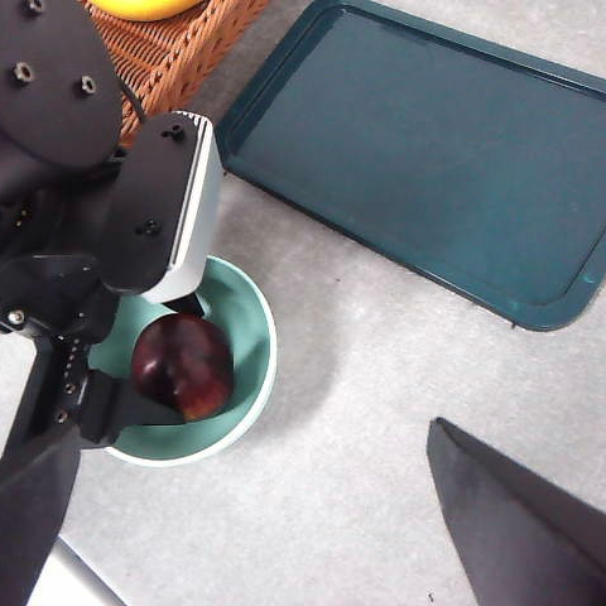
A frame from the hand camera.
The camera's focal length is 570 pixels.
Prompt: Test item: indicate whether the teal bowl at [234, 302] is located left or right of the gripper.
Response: Left, that's it.

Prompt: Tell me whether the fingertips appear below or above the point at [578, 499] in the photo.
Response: The fingertips appear above the point at [578, 499] in the photo.

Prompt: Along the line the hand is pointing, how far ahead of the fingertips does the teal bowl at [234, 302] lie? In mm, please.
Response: 216 mm in the pointing direction.

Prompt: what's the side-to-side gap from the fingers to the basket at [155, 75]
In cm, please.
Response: Should be 6.4 cm left.

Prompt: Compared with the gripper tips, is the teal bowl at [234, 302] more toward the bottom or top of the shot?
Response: The teal bowl at [234, 302] is closer to the top edge than the gripper tips.

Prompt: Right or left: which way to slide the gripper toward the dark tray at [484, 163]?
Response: Right.

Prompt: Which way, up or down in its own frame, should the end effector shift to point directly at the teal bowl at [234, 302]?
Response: It's down in the gripper's frame.

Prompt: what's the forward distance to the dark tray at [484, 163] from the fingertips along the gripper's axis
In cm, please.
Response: About 26.0 cm, forward only.

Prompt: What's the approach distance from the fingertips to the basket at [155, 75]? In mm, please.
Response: It's 298 mm.

